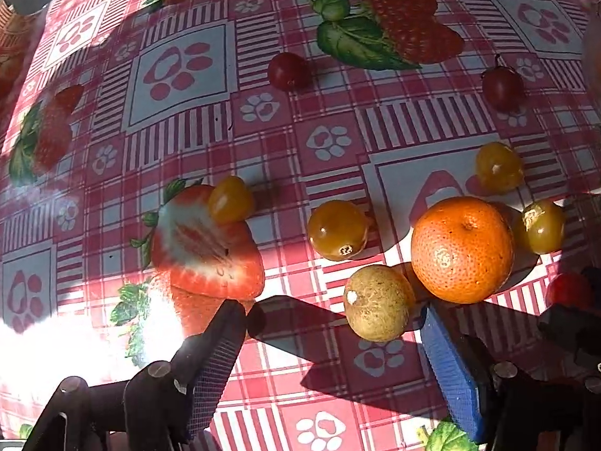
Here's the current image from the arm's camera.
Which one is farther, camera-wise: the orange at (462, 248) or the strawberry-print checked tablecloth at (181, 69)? The strawberry-print checked tablecloth.
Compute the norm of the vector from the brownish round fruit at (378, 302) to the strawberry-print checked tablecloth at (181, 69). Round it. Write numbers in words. Seventeen centimetres.
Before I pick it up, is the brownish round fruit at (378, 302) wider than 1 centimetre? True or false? True.
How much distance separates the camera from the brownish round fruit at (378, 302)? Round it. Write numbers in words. Eleven centimetres.
